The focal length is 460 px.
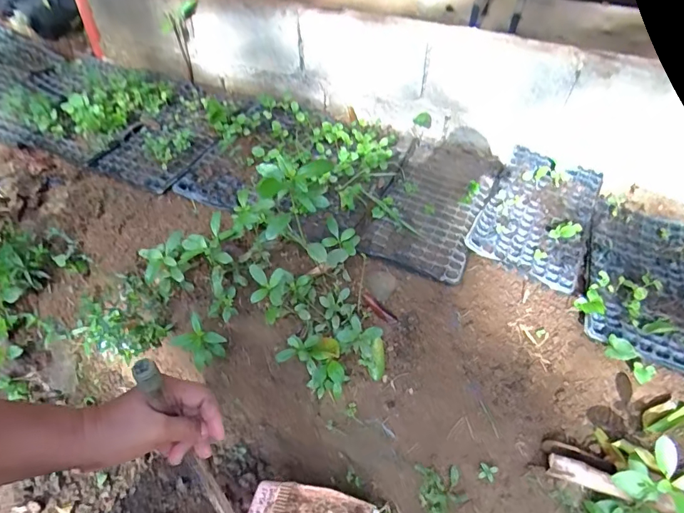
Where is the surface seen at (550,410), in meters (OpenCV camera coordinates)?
(0.438, 0.324, 0.965)

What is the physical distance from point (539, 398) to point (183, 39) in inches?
60.82

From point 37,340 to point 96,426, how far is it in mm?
1107

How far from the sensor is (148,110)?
1521 millimetres

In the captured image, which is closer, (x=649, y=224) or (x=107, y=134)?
(x=649, y=224)

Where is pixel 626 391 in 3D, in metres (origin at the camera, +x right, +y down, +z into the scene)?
(0.604, 0.287, 0.975)

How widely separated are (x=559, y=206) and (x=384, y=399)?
0.721 meters

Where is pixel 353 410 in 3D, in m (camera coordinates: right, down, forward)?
(0.027, 0.344, 1.030)

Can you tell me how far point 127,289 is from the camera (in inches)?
47.78

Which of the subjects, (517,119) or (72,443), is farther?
(517,119)

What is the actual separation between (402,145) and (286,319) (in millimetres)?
662

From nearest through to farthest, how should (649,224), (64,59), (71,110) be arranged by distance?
(649,224) → (71,110) → (64,59)

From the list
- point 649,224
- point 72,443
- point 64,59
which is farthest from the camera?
point 64,59

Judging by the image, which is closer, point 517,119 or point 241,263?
point 241,263

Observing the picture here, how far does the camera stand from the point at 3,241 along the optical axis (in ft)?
4.130

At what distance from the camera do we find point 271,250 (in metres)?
1.180

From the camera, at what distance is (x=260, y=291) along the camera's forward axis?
97.2cm

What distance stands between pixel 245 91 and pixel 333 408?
1.165 m

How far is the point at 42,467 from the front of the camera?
34.6cm

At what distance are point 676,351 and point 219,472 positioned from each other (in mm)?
1062

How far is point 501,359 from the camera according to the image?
3.316ft

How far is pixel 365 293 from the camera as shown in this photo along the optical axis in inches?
41.72

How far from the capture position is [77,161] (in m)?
1.474
